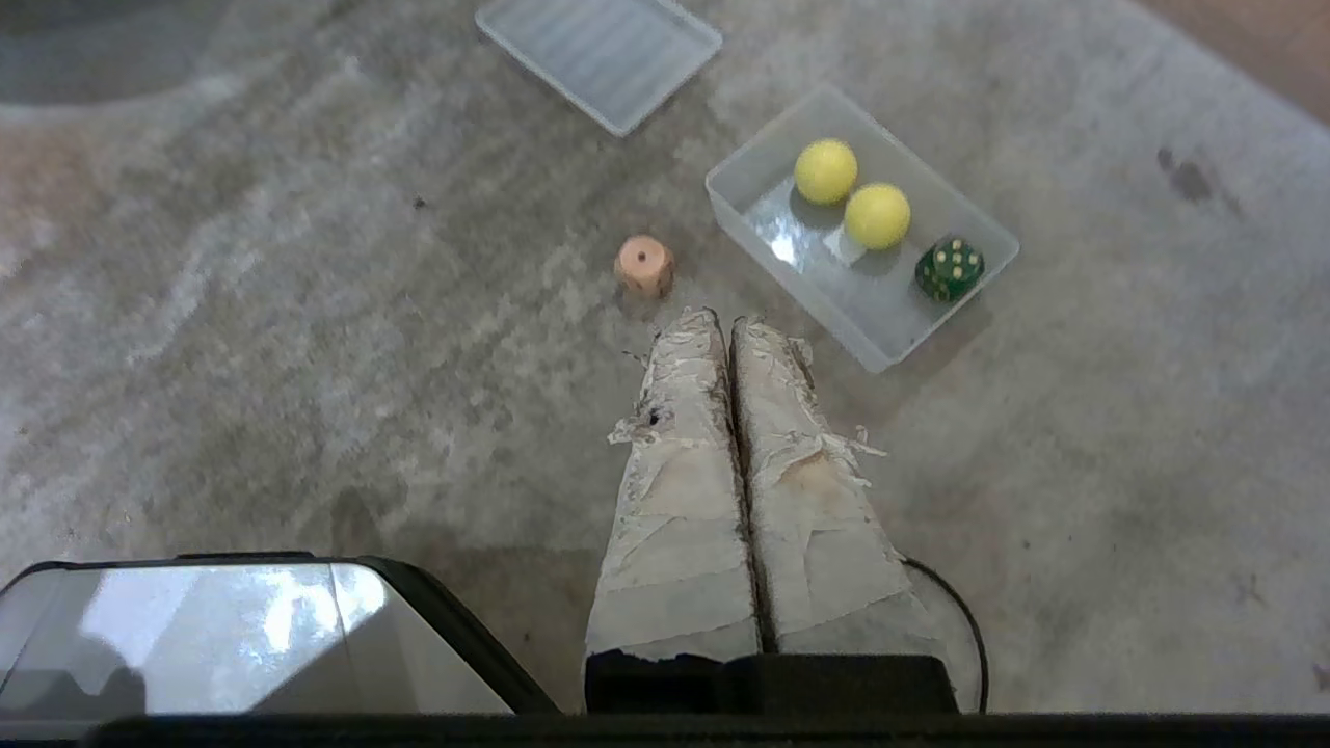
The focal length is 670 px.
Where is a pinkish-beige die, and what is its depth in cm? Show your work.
Location: (644, 265)
Edges: (618, 251), (672, 278)
Span in the image = √((672 − 618)² + (278 − 251)²) = 60 px
True span ≈ 6.3 cm
Distance from the camera = focal length × true span / span in the image = 670 × 6.3 / 60 = 70.3 cm
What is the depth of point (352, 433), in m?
0.716
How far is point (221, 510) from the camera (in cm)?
70.3
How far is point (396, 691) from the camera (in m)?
0.403
